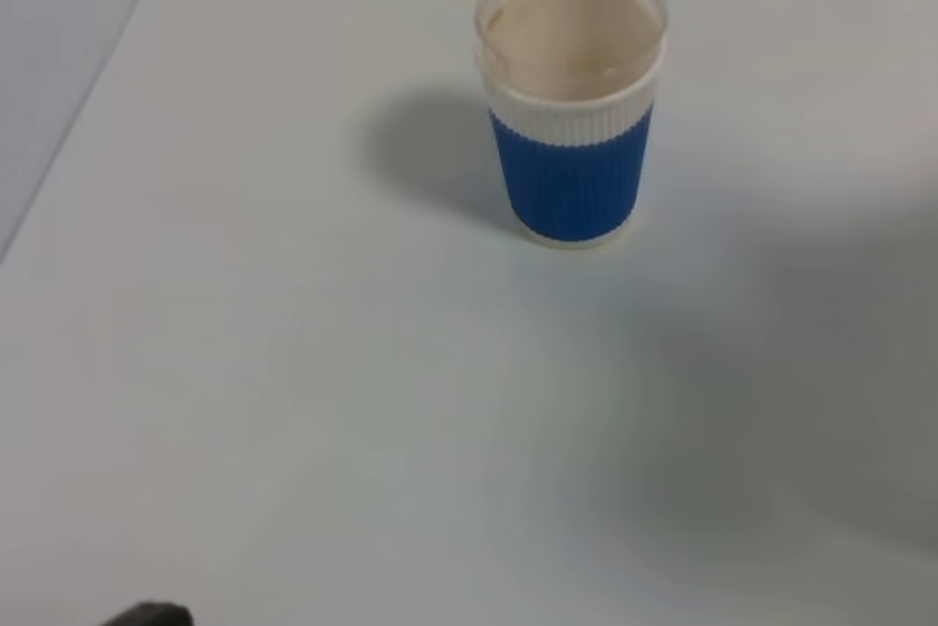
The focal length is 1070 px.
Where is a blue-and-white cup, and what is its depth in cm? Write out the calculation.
Pixel: (570, 66)
Endpoints: (492, 124), (649, 124)
Size in pixels = 649 - 492 = 157 px
True size: about 5.9 cm
Distance from the camera = focal length * true size / size in pixels = 1070 * 5.9 / 157 = 40.2 cm
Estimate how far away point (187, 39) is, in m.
0.545
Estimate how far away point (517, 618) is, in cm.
34.4
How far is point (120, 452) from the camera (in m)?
0.386
